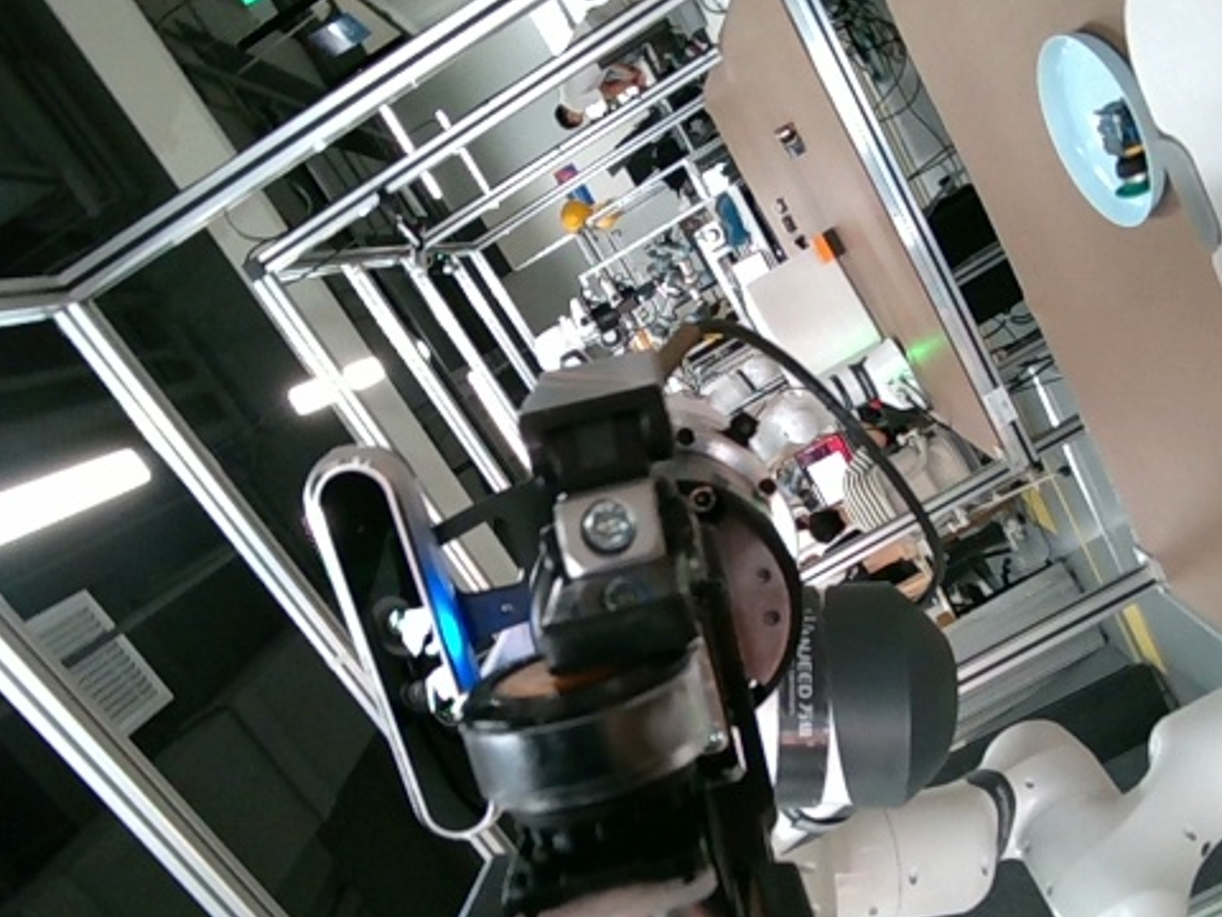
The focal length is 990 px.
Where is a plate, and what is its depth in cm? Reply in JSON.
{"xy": [1083, 75], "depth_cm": 84.8}
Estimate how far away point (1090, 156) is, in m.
0.910
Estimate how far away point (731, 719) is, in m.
0.163
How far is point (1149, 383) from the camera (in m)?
1.162
